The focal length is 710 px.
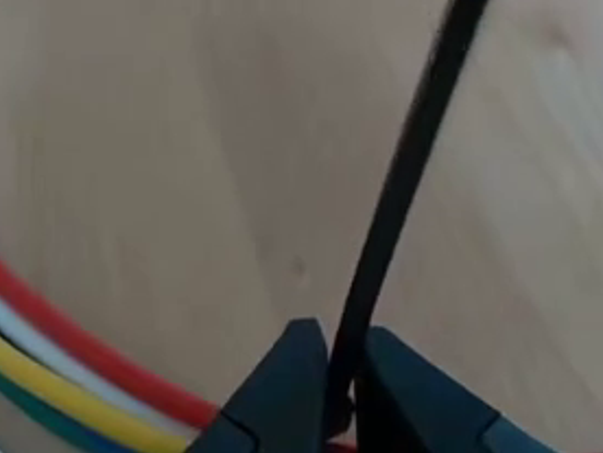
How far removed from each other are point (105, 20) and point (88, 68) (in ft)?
0.05

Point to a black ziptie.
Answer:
(433, 101)

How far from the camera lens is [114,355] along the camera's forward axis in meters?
0.11

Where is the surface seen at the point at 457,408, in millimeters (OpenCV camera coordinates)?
(17, 19, 77)

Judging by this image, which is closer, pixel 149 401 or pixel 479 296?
pixel 149 401

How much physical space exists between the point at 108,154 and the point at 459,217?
7.2 centimetres

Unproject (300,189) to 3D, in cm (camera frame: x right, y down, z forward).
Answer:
(-0.1, -0.7, 14.3)

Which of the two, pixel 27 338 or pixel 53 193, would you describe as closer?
pixel 27 338

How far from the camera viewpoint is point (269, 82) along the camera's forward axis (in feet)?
0.52

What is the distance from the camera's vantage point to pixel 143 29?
16.3cm

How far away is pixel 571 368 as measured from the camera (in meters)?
0.13

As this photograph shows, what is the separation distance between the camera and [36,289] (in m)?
0.12

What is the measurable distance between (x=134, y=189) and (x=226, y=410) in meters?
0.07

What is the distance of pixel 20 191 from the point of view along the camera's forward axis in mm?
136

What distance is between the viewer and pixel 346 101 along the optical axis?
15.5 cm

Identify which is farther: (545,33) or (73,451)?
(545,33)

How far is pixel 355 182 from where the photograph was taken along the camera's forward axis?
144mm
